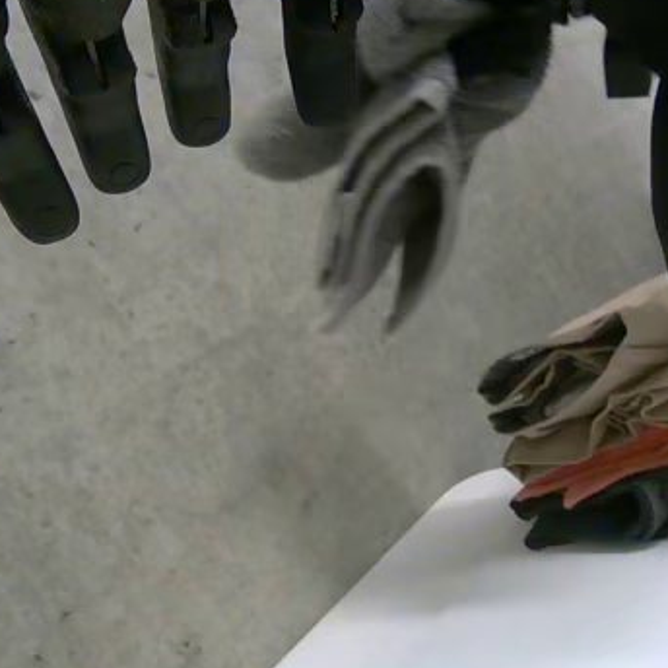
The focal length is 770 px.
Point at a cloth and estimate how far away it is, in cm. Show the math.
Location: (647, 507)
Endpoints: (623, 481), (637, 540)
Size in the image = sqrt((637 - 623)**2 + (540 - 481)**2) = 61 px
Actual size ~ 4.7 cm
Depth = focal length * actual size / size in the image = 770 * 4.7 / 61 = 59.3 cm
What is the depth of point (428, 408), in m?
1.001
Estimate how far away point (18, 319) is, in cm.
66.7
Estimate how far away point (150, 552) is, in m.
0.699
